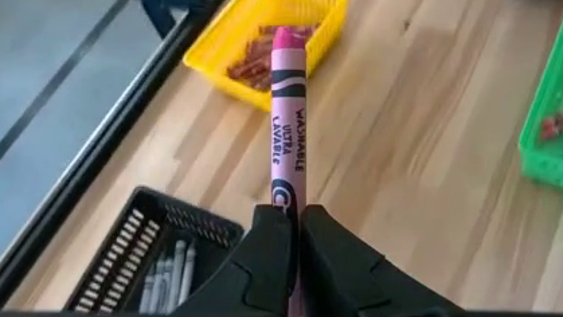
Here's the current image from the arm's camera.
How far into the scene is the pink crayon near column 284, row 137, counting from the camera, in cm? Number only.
10.2
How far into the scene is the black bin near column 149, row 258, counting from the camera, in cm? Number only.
39.2
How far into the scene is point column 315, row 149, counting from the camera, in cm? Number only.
41.8
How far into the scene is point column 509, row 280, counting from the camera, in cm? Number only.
33.0
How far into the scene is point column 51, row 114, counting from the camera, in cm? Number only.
175.5
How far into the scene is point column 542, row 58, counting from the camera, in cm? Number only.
41.3
